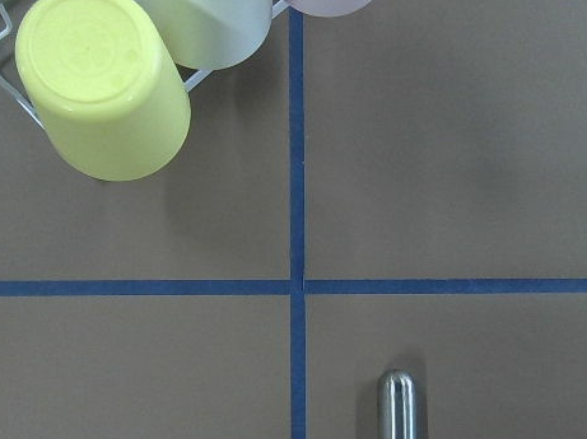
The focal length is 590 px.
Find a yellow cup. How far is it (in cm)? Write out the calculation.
Position in the image: (98, 73)
Edge pixels: (39, 114), (166, 50)
Apparent size = √((166 - 39)² + (114 - 50)²) = 142 px
Actual size ≈ 5.9 cm
Depth = focal length × actual size / apparent size = 590 × 5.9 / 142 = 24.5 cm
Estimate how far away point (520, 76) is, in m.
0.41
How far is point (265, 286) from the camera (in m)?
0.39
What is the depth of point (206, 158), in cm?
39.4
